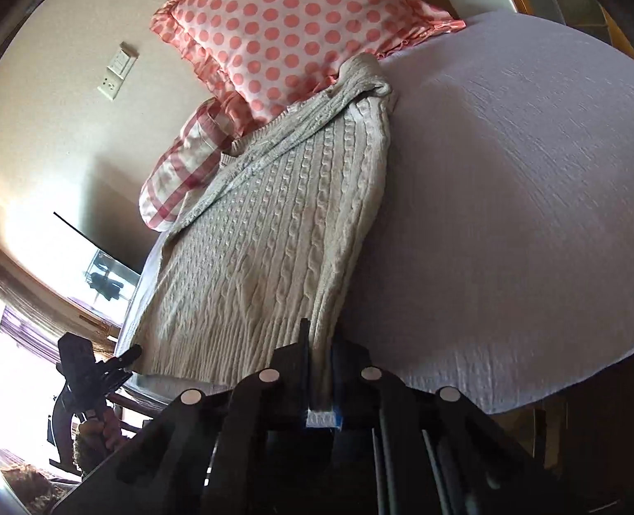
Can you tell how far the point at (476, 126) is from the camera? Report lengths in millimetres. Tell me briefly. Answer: About 134 millimetres from the camera.
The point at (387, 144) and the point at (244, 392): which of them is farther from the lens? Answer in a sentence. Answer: The farther one is the point at (387, 144).
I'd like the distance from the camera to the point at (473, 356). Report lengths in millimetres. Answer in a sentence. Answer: It's about 79 millimetres away.
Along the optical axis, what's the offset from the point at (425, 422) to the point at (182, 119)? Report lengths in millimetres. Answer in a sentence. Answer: My estimate is 513 millimetres.
